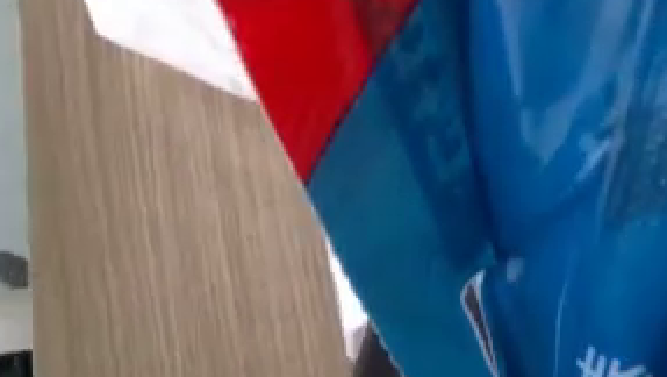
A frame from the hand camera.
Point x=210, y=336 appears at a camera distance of 33.5 cm.
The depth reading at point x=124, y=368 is 33.2 cm.
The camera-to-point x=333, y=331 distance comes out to 33.1 cm.
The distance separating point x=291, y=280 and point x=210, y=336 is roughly 4.1 cm.
